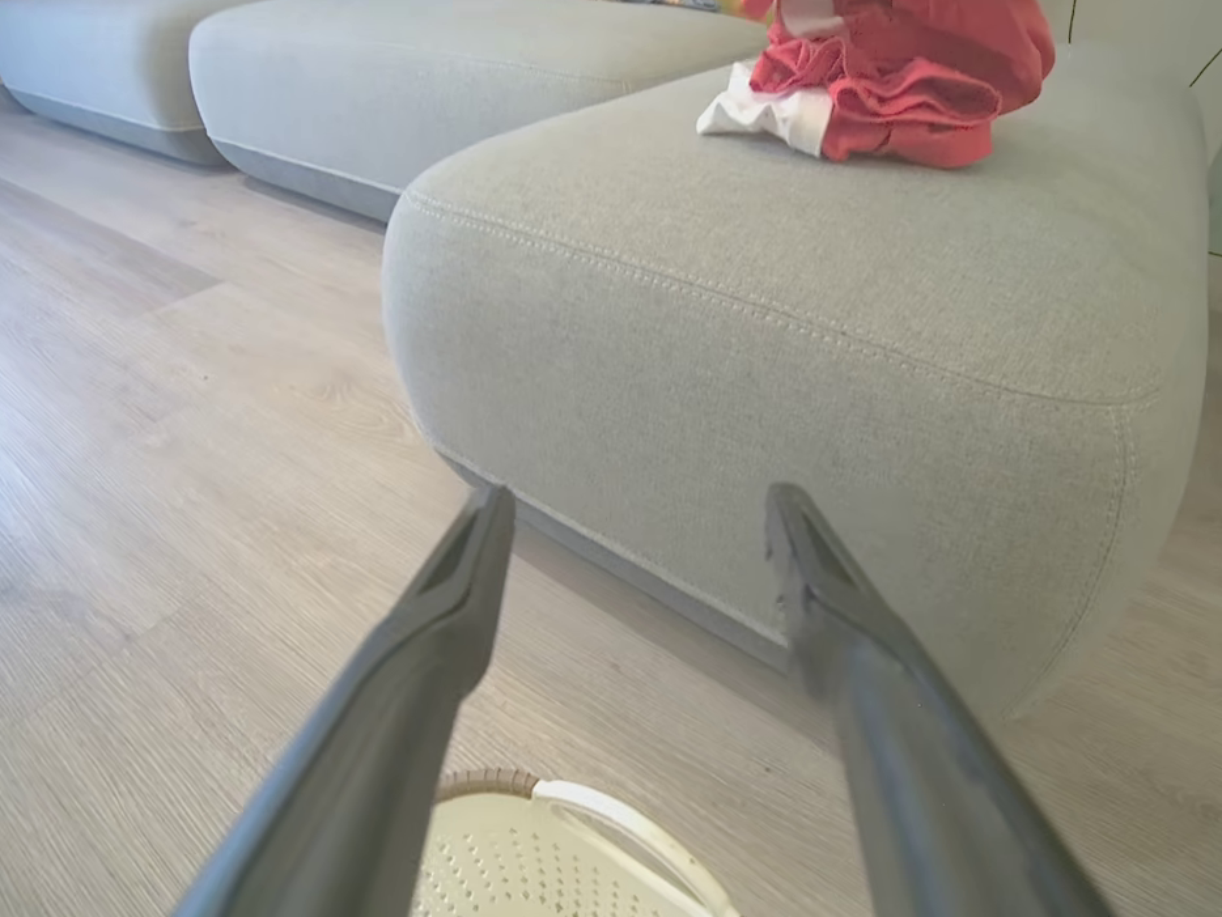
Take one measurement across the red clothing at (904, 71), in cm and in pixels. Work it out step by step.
Physical size ≈ 17.4 cm
Opposite edges: (754, 71), (1049, 71)
Size in the image = 1049 − 754 = 295 px
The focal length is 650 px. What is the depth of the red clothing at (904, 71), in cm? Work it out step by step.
Depth = focal length × physical size / size in the image = 650 × 17.4 / 295 = 38.3 cm
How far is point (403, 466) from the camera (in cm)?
73.6
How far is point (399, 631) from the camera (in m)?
0.077
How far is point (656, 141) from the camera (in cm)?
45.4
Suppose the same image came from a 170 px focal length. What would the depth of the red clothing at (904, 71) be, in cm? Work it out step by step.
Depth = focal length × physical size / size in the image = 170 × 17.4 / 295 = 10.0 cm
